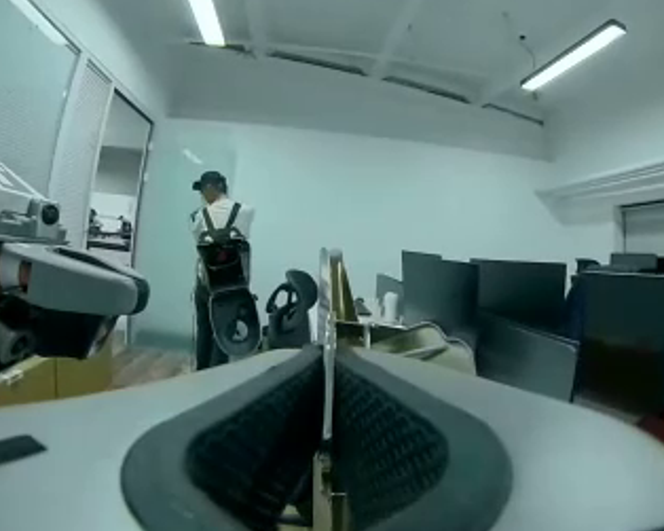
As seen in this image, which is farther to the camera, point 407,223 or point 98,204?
point 407,223

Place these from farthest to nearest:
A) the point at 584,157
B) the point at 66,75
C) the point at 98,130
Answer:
the point at 584,157 > the point at 98,130 > the point at 66,75

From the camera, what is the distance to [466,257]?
363.9 cm

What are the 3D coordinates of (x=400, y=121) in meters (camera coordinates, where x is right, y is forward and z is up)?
(0.846, 3.521, 1.700)

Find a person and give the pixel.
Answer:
[210,261]

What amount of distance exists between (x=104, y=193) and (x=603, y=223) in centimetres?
556.0

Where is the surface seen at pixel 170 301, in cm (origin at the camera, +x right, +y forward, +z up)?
(-164.0, 312.3, -41.7)

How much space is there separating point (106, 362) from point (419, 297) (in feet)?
7.35

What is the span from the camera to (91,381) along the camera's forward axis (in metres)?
1.92

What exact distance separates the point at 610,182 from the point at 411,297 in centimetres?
310.3

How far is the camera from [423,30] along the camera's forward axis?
270.0 centimetres

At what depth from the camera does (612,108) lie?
9.166 ft

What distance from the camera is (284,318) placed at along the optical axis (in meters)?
1.03

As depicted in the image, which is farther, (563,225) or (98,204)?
(563,225)

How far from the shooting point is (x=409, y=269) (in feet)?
5.22

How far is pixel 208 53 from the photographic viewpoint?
310.8 centimetres

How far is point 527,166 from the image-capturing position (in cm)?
382.0

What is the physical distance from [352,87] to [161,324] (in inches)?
134.80
